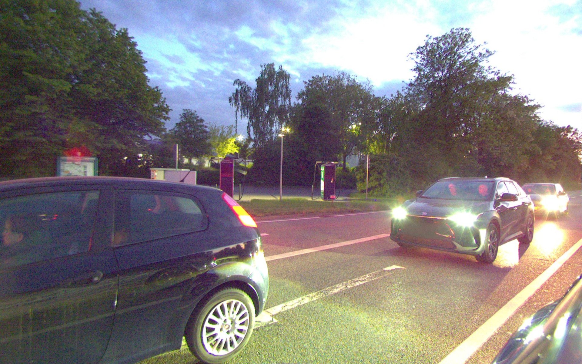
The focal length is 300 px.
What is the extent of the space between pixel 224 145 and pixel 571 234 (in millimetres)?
67879

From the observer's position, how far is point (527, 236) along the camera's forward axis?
7195mm

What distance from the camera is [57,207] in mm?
2001

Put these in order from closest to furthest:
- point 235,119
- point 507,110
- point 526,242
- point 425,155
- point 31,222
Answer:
point 31,222 → point 526,242 → point 425,155 → point 235,119 → point 507,110

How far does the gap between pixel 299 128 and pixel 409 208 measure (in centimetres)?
3194

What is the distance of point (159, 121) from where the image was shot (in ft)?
69.4

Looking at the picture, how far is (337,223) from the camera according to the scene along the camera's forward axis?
10306 mm

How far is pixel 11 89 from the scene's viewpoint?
58.8 feet

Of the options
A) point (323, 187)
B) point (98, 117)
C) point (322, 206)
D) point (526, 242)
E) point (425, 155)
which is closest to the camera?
point (526, 242)

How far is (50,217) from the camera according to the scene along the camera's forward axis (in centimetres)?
207

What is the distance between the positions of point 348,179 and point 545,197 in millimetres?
29488

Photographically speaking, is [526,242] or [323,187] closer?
[526,242]

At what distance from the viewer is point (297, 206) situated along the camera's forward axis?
14.9 m

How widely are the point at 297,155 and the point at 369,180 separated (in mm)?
13812

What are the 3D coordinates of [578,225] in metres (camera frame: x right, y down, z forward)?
(9.88, 1.53, 10.20)

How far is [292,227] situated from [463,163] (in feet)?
94.4

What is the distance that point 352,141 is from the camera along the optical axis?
1606 inches

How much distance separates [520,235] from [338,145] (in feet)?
99.7

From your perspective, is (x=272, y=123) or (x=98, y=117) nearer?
(x=98, y=117)

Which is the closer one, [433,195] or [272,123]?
[433,195]

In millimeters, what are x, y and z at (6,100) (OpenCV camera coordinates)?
(-15163, -4037, 16239)

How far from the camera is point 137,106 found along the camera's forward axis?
20.0 metres

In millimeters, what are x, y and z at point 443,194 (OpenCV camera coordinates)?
(4085, 400, 7868)
